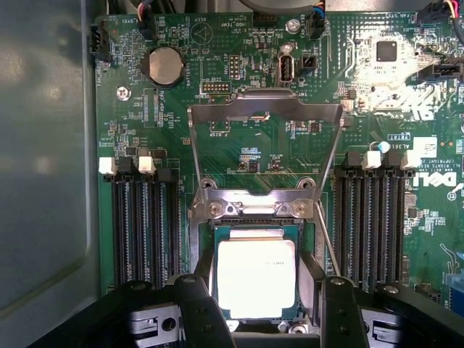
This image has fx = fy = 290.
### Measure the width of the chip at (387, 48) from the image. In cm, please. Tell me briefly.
The chip at (387, 48) has a width of 1 cm.

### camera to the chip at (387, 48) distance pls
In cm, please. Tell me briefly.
The camera sees the chip at (387, 48) at a depth of 15 cm.

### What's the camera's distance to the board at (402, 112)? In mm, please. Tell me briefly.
Relative to the camera, the board at (402, 112) sits at a depth of 156 mm.

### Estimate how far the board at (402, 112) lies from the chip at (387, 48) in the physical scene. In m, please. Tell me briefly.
Straight-line distance, the chip at (387, 48) to the board at (402, 112): 0.04 m.

